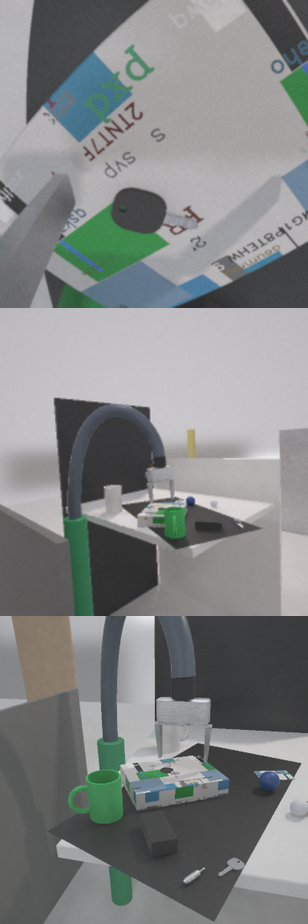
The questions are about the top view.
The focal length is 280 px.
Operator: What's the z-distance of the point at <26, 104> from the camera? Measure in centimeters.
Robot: 16.8 centimeters
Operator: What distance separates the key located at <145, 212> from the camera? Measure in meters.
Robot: 0.143 meters
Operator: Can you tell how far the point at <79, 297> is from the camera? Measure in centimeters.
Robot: 23.2 centimeters
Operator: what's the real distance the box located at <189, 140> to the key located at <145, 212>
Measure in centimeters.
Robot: 4.5 centimeters
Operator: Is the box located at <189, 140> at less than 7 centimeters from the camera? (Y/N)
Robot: N
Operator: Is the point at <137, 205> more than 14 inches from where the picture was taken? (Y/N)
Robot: N
